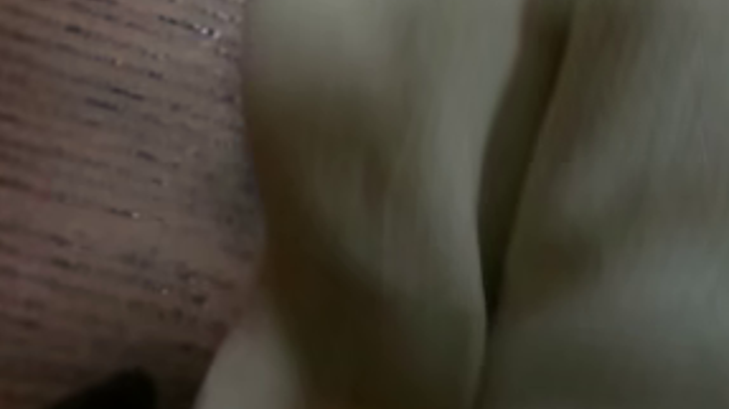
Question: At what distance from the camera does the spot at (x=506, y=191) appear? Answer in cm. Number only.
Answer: 10.1

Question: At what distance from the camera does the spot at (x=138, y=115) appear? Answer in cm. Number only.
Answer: 10.8

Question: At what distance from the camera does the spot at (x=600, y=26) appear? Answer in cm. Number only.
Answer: 9.9

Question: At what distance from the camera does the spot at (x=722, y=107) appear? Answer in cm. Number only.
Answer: 9.7

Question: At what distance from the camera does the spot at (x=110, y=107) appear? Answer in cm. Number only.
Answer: 10.8

